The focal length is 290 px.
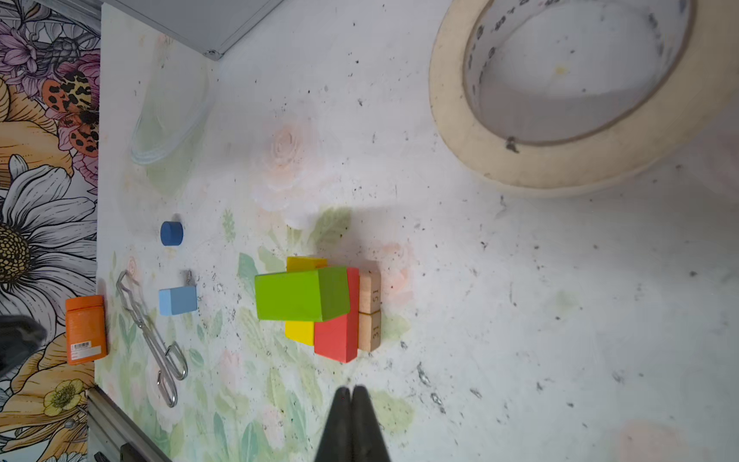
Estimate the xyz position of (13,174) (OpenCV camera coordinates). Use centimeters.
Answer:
(-63.7, -9.7, 47.8)

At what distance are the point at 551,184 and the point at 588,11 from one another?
3.71 inches

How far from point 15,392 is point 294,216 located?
2.228ft

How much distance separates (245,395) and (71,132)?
0.625m

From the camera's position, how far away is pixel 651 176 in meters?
0.144

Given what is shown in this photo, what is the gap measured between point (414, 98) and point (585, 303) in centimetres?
15.3

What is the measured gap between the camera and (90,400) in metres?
0.553

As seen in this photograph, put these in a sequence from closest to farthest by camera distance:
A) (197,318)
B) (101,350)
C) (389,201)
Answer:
1. (389,201)
2. (197,318)
3. (101,350)

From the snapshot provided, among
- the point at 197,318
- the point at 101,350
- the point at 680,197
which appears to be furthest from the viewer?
the point at 101,350

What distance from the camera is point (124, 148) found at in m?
0.474

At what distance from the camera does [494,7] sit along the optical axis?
0.149 metres

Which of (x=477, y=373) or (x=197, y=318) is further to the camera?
(x=197, y=318)

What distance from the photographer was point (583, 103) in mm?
157

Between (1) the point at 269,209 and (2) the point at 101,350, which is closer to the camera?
(1) the point at 269,209

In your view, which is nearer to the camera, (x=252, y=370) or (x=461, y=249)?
(x=461, y=249)

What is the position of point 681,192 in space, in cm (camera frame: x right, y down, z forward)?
(13.8, -1.6, 13.9)

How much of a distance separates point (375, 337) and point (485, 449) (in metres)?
0.089

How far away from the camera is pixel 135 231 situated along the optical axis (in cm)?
44.6

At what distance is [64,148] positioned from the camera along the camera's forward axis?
531 millimetres

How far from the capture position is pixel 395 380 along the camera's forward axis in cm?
20.7

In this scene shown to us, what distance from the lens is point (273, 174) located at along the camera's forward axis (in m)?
0.278

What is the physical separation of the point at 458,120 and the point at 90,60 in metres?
0.787

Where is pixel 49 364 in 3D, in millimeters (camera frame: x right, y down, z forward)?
(-622, 242, 515)
